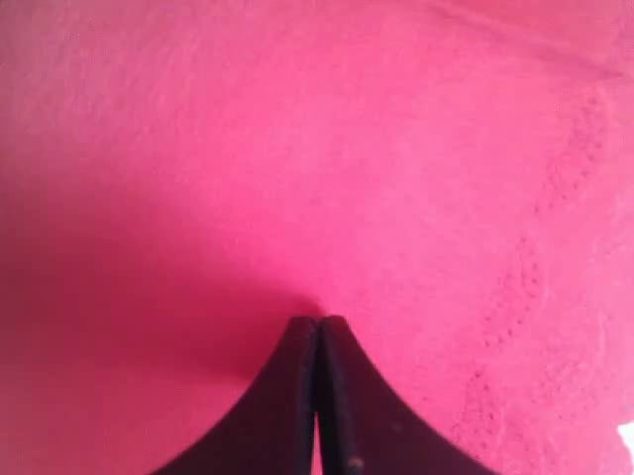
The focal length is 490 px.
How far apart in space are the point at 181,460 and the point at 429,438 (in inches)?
1.33

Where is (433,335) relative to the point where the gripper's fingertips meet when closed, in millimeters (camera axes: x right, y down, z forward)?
(26, -6, -5)

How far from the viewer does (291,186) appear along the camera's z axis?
0.115 m

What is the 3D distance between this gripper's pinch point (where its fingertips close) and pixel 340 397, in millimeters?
39

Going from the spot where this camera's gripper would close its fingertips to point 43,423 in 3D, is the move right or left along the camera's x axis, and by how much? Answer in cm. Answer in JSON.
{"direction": "left", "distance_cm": 6.8}

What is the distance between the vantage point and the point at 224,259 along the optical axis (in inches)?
4.53

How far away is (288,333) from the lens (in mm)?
105

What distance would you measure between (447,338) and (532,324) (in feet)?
0.066

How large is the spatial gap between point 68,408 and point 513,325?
0.356ft

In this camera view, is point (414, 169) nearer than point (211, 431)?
No

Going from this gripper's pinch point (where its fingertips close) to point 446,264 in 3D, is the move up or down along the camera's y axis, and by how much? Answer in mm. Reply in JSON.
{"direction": "up", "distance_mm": 23}

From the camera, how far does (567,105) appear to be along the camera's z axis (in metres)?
0.112

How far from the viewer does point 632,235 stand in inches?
4.47

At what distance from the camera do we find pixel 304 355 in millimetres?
95

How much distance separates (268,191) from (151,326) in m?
0.043

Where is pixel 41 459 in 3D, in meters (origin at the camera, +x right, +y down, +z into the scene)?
(-0.067, 0.059, 0.120)

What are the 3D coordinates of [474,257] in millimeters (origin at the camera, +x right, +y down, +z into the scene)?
(37, 9, 115)

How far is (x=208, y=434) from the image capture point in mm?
70

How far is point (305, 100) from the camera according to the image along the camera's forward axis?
4.53 inches

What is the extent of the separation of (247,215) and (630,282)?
0.294 feet

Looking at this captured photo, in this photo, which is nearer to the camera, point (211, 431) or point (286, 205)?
point (211, 431)

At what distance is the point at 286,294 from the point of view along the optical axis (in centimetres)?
11.4

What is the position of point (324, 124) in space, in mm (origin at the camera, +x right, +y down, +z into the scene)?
(2, -22, 115)

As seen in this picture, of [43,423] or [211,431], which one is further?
[43,423]
